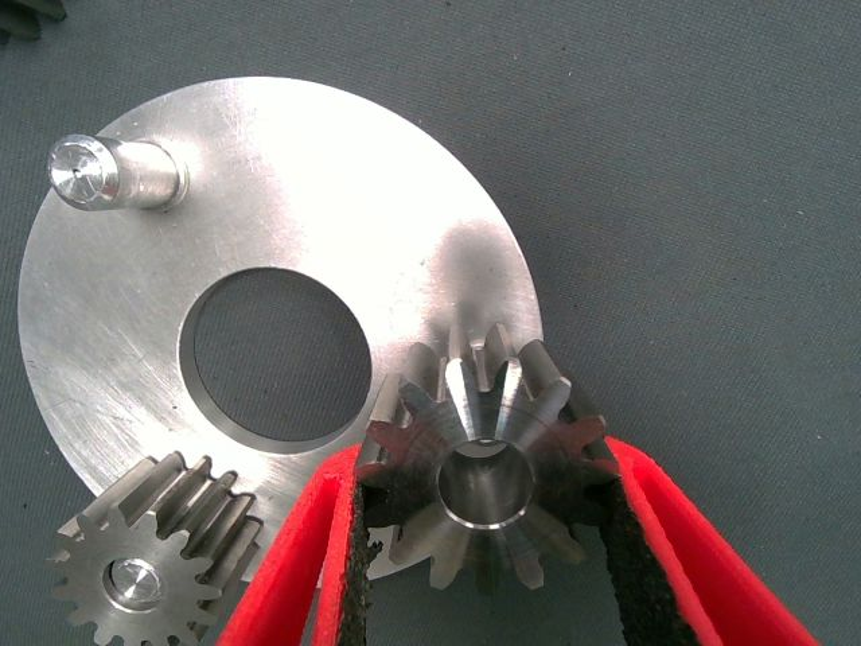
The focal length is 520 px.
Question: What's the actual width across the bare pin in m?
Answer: 0.015

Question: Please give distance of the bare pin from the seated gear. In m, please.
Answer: 0.091

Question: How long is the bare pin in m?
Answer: 0.029

